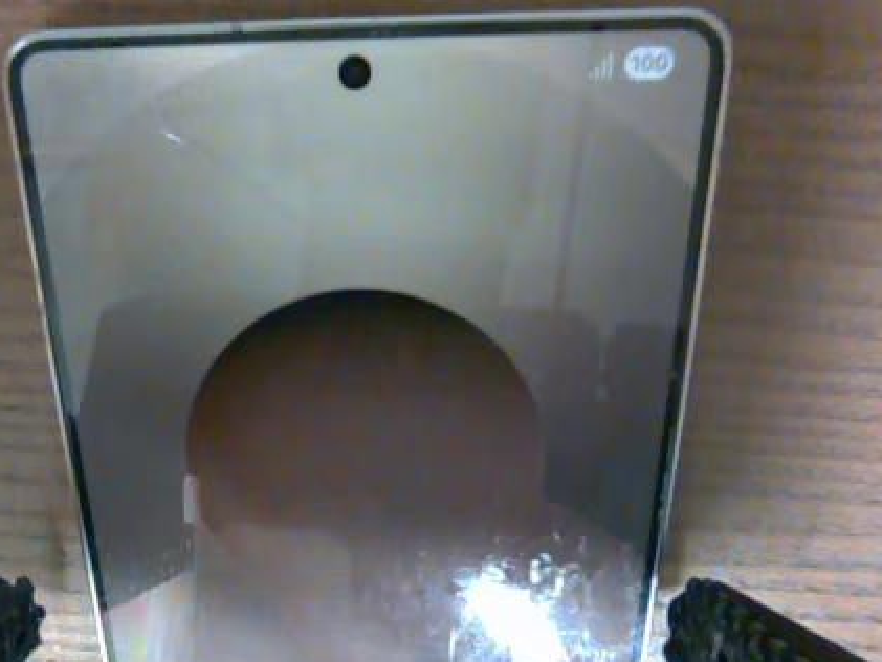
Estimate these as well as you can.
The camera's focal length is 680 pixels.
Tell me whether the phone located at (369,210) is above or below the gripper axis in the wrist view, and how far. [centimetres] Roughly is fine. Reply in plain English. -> Measured in the wrist cam image, the phone's vertical distance from the end effector's aim line is 5 centimetres up.
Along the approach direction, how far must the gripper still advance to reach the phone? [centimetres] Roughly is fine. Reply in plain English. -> The approach depth from the fingertips to the phone is about 1 centimetre.
